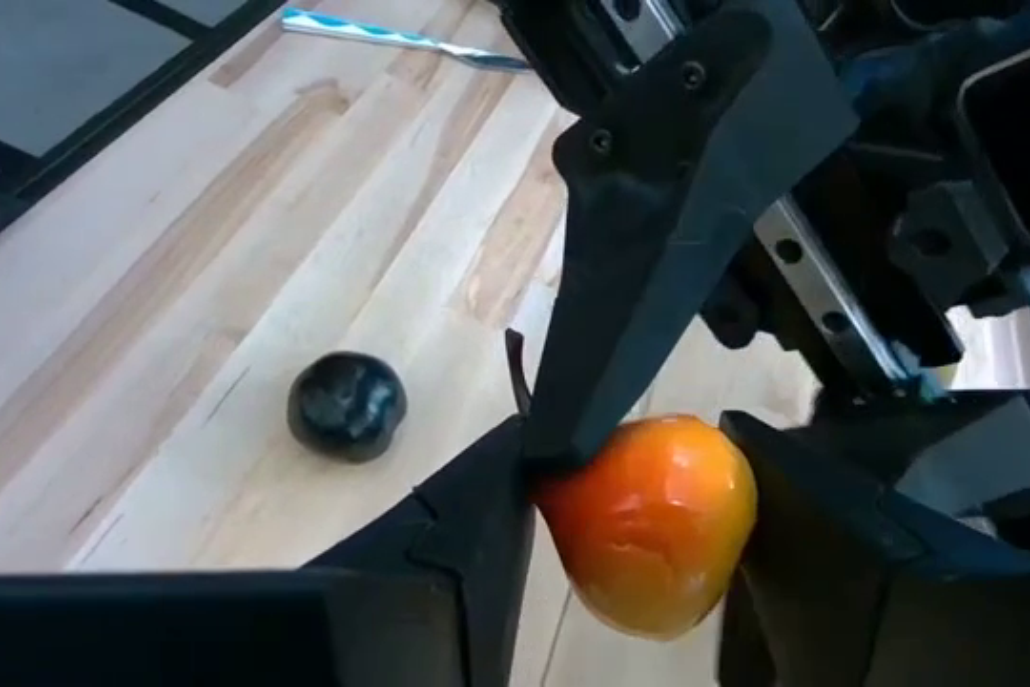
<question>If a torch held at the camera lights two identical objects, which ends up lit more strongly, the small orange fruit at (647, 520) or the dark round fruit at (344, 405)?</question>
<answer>the small orange fruit</answer>
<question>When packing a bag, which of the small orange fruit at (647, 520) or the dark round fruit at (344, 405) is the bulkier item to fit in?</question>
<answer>the dark round fruit</answer>
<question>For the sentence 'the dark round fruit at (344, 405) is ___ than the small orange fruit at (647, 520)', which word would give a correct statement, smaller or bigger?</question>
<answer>bigger</answer>
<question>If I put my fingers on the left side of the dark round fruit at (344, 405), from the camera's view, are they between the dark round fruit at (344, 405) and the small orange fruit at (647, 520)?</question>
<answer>no</answer>
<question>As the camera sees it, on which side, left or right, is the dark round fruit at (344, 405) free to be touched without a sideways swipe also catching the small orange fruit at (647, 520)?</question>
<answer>left</answer>
